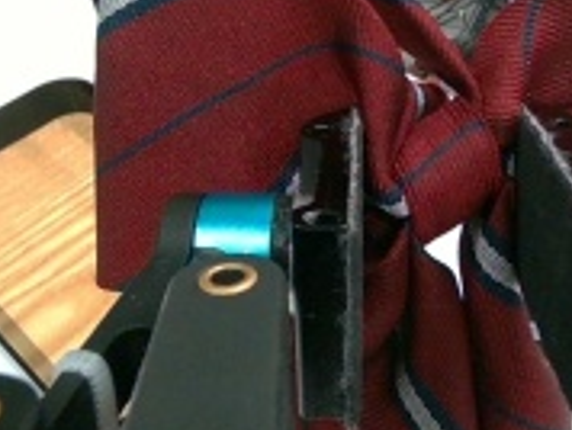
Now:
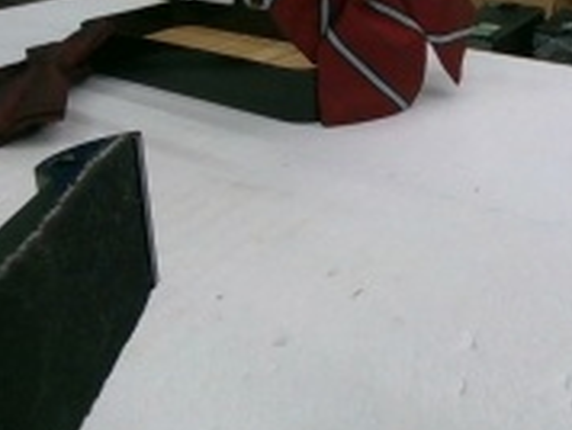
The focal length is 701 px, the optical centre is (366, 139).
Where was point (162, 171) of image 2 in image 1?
out of view
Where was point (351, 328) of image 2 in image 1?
out of view
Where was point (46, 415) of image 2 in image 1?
on the gripper
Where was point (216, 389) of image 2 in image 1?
out of view
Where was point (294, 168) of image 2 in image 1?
out of view
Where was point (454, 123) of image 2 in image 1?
out of view
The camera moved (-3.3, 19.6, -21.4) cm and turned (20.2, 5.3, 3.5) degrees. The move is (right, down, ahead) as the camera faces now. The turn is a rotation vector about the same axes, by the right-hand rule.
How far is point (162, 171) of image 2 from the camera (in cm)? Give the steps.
Match in image 1: out of view, so can't triangulate
Depth ≈ 31.5 cm
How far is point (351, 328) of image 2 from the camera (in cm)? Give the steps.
Match in image 1: out of view, so can't triangulate
Depth ≈ 21.3 cm
